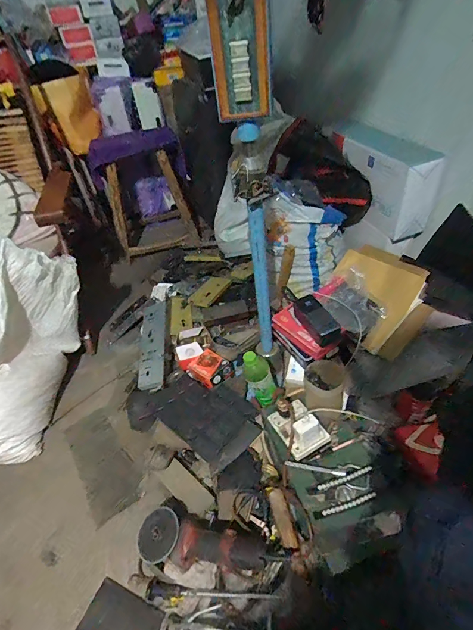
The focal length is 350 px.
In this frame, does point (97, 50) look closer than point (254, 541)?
No

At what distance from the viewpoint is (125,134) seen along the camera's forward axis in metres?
1.31

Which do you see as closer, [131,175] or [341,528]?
[341,528]

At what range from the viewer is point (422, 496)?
55.7 centimetres

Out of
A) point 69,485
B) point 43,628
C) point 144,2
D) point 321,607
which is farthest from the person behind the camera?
point 144,2

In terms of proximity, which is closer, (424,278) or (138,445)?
(424,278)

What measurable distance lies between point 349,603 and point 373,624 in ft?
0.12

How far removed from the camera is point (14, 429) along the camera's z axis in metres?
0.84

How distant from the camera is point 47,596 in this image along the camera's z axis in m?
0.65

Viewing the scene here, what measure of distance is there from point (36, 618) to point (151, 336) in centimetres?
66.4

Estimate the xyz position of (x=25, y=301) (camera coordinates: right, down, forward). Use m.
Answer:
(-0.546, -0.036, 0.900)

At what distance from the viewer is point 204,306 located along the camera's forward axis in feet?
3.70

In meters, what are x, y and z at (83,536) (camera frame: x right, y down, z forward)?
(-0.324, 0.468, 0.726)

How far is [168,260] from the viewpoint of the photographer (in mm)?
1434

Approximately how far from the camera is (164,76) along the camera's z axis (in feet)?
4.08

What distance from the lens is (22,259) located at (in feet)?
2.75

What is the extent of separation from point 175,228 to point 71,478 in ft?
3.29

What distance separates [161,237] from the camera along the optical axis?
1.47m

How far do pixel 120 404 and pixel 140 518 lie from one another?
1.027 feet

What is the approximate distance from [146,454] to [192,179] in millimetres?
1028

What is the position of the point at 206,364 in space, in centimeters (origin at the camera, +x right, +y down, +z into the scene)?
(-8.1, 13.4, 92.6)

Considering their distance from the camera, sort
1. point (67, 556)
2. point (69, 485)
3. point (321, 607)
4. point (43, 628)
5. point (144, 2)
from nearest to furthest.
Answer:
point (321, 607)
point (43, 628)
point (67, 556)
point (69, 485)
point (144, 2)

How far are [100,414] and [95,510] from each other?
253mm
